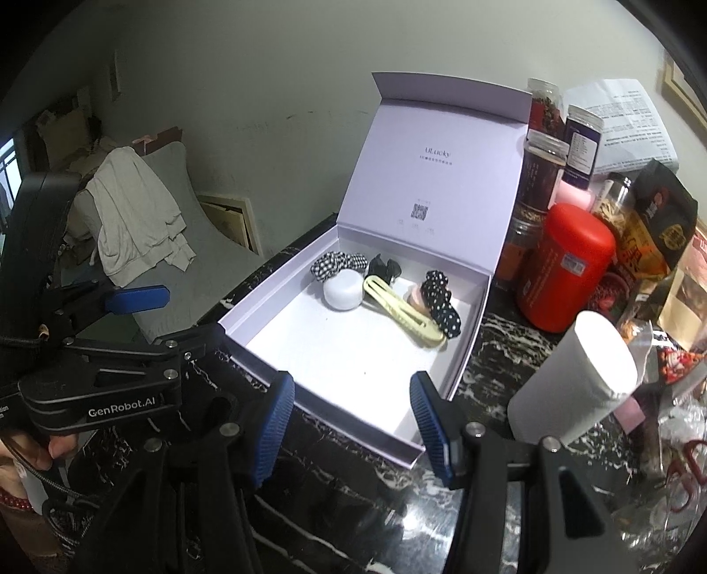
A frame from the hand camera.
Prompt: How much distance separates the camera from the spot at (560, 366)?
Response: 15.5 cm

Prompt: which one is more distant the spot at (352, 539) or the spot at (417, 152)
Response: The spot at (417, 152)

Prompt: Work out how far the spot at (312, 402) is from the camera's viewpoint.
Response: 21.8 cm

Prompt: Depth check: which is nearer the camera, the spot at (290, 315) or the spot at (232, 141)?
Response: The spot at (290, 315)

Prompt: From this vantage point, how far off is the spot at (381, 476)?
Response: 19.9 cm

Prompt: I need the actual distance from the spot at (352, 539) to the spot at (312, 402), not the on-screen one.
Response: 12.7 cm

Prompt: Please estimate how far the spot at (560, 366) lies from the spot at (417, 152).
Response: 30.6 cm

